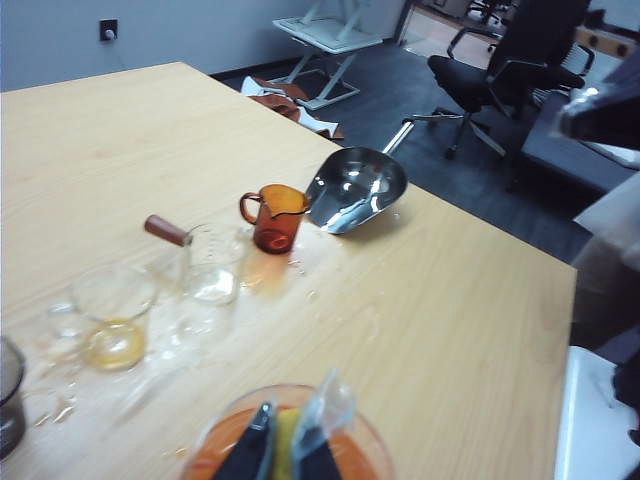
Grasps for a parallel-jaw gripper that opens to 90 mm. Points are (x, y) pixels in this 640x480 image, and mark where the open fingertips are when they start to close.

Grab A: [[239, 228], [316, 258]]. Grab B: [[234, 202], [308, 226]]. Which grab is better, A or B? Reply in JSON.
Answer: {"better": "B", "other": "slips"}

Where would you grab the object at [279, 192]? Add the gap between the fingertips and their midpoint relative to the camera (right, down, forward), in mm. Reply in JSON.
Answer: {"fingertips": [[237, 200], [306, 231]], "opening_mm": 90, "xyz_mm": [-66, -29, 523]}

